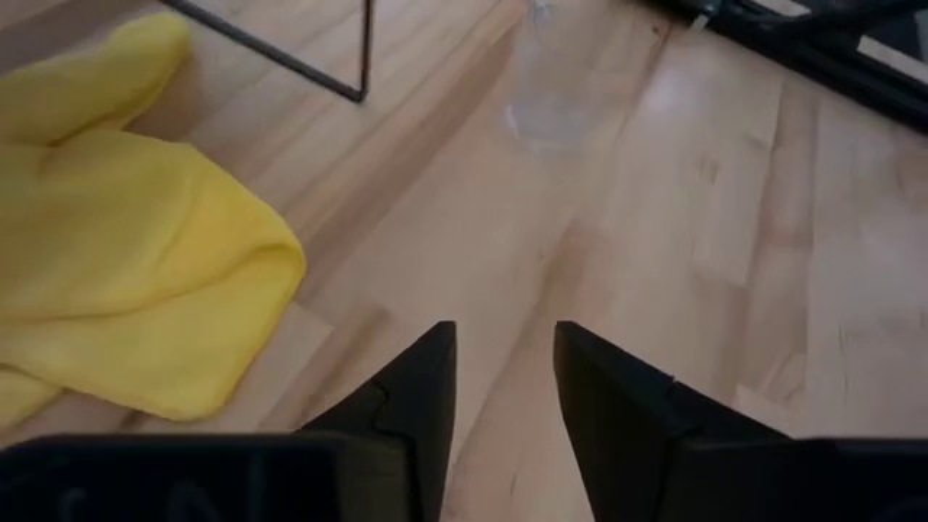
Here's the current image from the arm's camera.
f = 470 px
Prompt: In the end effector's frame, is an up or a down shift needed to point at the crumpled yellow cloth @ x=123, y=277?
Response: down

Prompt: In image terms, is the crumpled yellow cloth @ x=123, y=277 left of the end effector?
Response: yes

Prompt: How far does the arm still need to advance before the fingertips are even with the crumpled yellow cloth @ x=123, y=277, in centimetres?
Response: 11.5 centimetres

